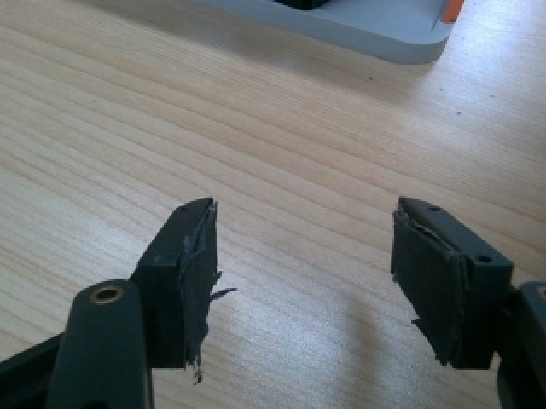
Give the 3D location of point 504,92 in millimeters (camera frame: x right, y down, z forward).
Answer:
(119, -57, 188)

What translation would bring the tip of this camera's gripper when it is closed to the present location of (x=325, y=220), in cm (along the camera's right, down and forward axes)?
(1.1, 0.0, 3.1)

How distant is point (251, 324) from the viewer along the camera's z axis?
0.120 m

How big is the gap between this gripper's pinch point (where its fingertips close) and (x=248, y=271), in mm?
31

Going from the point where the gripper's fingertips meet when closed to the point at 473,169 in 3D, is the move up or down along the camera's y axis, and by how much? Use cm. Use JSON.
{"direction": "up", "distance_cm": 2.1}

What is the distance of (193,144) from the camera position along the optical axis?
6.44 inches

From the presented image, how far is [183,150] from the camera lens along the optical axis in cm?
16.1

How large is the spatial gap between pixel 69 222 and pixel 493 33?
24.9 cm

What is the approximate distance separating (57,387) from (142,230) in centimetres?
9.5

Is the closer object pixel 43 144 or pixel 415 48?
pixel 43 144

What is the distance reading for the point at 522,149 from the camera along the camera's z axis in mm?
167

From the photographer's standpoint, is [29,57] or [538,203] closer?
[538,203]

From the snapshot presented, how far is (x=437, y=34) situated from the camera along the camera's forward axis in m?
0.196

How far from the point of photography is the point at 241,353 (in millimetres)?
115

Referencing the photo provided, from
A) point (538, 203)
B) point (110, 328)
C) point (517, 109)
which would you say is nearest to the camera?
point (110, 328)

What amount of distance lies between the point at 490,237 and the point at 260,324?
9.3 centimetres

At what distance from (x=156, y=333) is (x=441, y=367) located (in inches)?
3.55

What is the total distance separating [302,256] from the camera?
5.30 inches

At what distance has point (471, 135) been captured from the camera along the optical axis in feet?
0.560

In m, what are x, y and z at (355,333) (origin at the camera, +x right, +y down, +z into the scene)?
(0.027, 0.042, 0.120)

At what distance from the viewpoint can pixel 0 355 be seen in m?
0.113

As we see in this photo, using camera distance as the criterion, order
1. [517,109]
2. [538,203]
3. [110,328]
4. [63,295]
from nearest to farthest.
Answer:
[110,328], [63,295], [538,203], [517,109]

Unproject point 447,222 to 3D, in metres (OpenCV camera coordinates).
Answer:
(0.039, 0.004, 0.082)

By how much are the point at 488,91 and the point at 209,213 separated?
6.75 inches

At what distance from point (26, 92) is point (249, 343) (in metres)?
0.163

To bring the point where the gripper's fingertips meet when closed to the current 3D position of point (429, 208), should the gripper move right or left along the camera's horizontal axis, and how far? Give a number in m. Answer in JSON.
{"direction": "right", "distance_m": 0.029}

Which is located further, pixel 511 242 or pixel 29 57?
pixel 29 57
